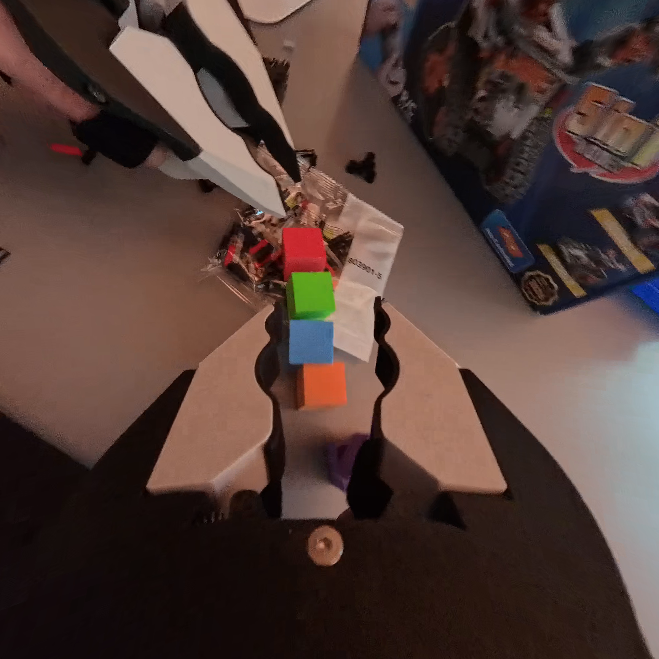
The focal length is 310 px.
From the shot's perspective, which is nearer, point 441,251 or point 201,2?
point 201,2

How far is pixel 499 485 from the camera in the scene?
0.062 meters

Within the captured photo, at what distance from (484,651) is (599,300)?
0.359m

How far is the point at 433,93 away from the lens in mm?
262

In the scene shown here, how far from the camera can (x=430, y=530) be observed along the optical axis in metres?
0.051

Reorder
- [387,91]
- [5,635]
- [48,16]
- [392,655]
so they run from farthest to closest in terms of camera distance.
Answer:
[387,91] → [5,635] → [48,16] → [392,655]

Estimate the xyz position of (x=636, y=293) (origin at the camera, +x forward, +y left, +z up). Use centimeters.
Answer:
(30.1, -30.0, 3.4)

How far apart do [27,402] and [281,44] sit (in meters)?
0.352

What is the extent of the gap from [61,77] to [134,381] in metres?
0.138

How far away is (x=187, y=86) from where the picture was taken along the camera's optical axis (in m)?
0.130

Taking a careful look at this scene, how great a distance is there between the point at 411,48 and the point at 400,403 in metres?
0.316

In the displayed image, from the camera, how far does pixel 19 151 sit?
0.199 meters

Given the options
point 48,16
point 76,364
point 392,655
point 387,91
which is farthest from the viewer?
point 387,91

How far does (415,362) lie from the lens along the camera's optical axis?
0.095 m

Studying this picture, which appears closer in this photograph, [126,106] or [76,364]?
[126,106]

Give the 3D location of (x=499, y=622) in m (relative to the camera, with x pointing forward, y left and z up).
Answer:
(0.041, -0.023, -0.040)

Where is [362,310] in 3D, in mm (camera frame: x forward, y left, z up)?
(221, -24, 13)

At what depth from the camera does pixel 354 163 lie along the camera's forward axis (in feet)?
0.860

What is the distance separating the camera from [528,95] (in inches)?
7.99

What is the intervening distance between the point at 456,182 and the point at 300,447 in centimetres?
26.2

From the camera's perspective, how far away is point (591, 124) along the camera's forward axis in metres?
0.181

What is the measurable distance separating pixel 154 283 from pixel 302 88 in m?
0.225

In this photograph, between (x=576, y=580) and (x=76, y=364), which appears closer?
(x=576, y=580)
